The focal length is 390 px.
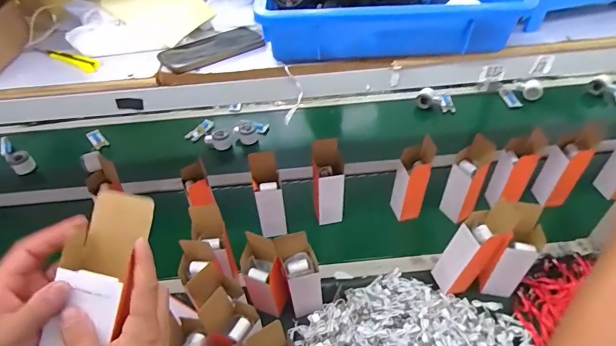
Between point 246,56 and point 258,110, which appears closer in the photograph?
point 246,56

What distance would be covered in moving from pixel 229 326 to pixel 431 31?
0.583 meters

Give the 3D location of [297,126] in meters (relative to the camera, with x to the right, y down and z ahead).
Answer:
(-0.039, -0.177, 1.511)

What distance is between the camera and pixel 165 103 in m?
0.607

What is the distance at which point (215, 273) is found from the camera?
0.718 metres

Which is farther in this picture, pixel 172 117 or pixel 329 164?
pixel 172 117

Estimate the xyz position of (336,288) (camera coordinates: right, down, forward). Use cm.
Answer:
(6.6, 26.8, 91.1)

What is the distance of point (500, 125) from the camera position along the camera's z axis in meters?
1.389

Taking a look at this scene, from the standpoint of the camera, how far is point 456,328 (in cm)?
80.1

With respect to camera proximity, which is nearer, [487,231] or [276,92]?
[276,92]

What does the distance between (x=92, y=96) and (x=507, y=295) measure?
903 mm

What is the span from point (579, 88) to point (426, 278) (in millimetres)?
994

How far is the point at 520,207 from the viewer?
2.519 feet

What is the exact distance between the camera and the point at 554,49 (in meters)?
0.590

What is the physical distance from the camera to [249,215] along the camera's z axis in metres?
1.184

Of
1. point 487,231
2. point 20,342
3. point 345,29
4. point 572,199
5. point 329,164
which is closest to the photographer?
point 20,342

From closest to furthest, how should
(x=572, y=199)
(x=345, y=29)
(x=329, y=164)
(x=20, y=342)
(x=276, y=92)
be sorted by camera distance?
(x=20, y=342), (x=345, y=29), (x=276, y=92), (x=329, y=164), (x=572, y=199)

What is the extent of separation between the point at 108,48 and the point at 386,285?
0.730 m

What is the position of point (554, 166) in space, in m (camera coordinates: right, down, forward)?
(0.636, -0.018, 1.018)

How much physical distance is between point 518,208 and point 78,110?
796 mm

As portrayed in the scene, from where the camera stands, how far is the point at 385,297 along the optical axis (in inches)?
34.11

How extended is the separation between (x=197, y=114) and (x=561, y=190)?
46.06 inches

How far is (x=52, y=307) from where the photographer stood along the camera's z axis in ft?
1.120
